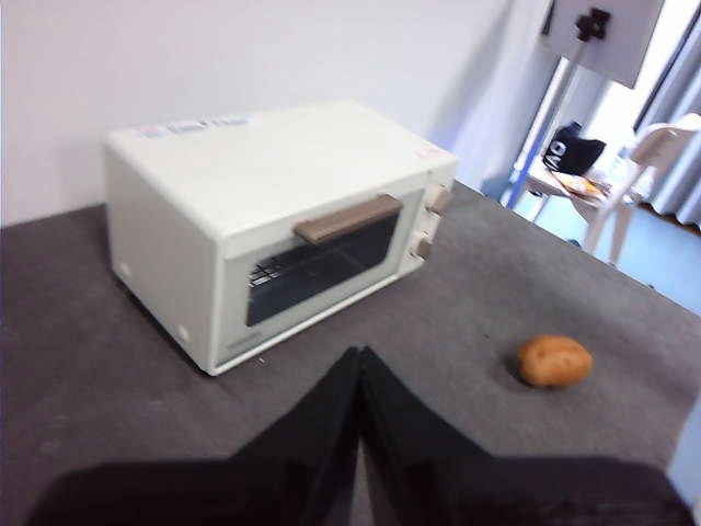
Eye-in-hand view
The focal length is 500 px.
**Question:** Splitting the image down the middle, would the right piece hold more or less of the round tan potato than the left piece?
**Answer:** More.

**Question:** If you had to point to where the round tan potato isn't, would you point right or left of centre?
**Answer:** Left.

